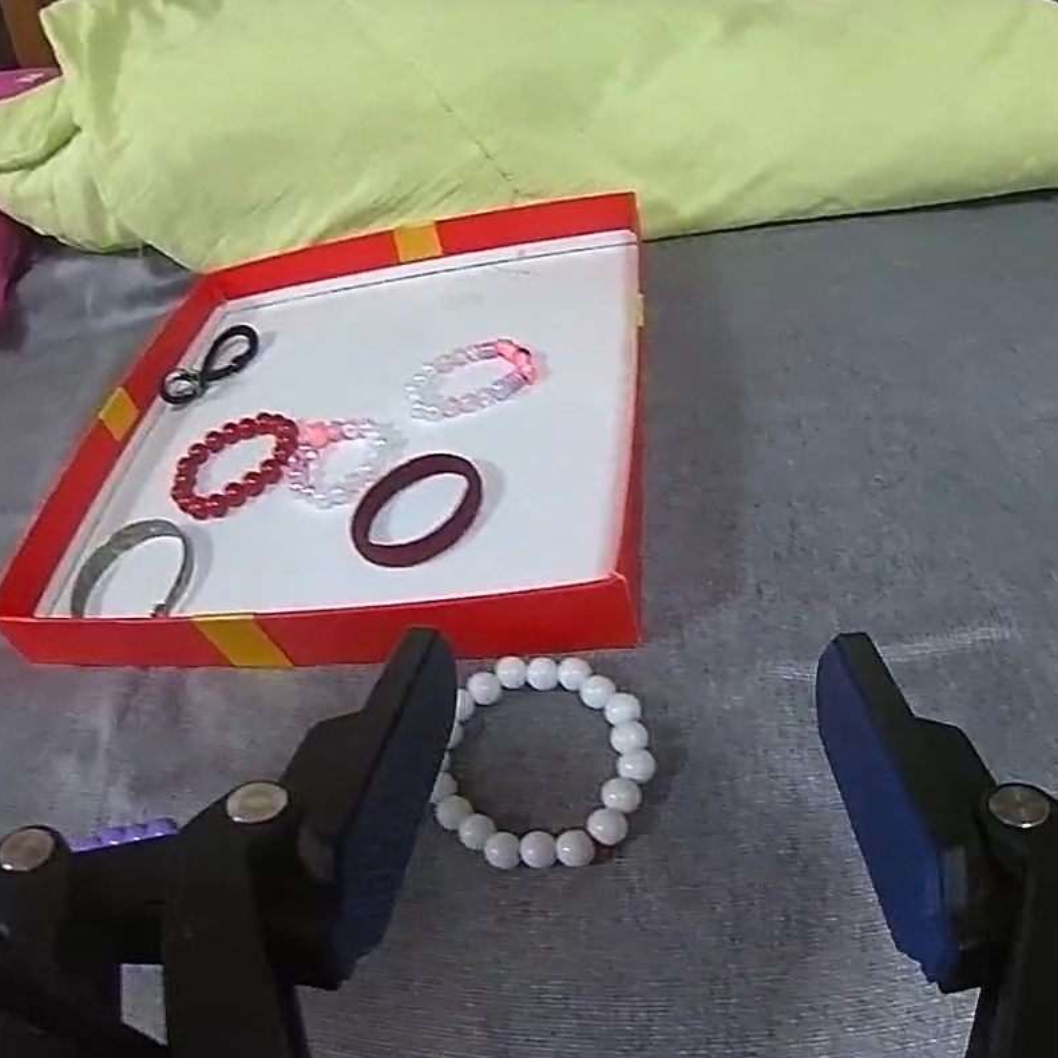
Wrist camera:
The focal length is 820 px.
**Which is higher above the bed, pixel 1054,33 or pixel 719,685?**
pixel 1054,33

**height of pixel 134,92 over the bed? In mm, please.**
146 millimetres

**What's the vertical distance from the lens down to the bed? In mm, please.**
199 millimetres

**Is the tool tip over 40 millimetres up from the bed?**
yes

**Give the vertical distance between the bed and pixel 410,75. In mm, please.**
106 millimetres

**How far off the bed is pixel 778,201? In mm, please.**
17 millimetres

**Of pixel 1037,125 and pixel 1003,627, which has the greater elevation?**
pixel 1037,125

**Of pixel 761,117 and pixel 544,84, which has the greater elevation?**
pixel 544,84

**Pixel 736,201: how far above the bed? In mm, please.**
19 millimetres

